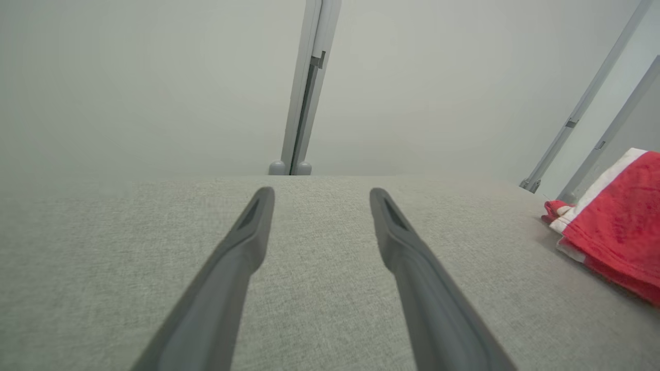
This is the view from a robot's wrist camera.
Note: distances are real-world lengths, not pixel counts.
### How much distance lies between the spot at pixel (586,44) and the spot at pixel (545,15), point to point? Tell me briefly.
Roughly 0.266 m.

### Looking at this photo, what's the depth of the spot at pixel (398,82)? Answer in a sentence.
It's roughly 0.629 m from the lens.

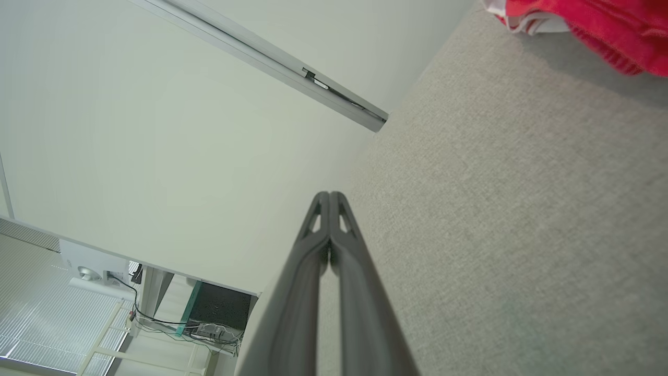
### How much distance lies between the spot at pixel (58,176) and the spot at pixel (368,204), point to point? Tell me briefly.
Roughly 1.113 m.

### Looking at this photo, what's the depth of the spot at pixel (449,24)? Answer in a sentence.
It's roughly 0.569 m from the lens.

